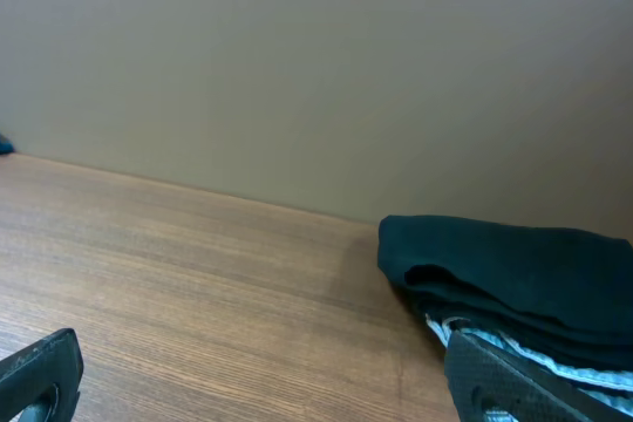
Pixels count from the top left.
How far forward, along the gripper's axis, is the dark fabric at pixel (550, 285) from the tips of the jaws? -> Still 235 mm.
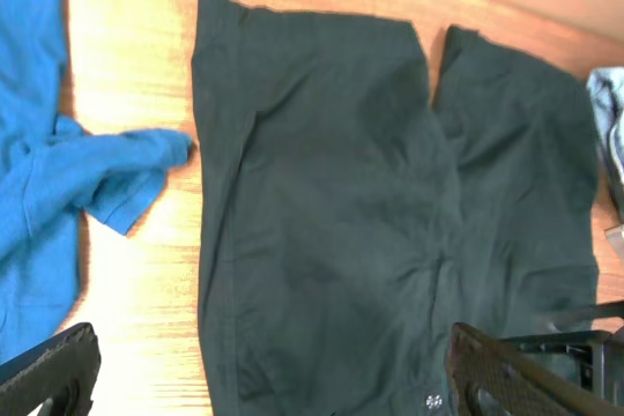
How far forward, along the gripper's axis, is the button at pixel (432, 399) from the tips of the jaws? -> Still 197 mm.
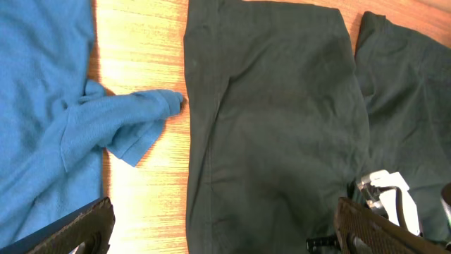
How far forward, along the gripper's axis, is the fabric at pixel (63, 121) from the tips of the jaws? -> Still 143 mm.
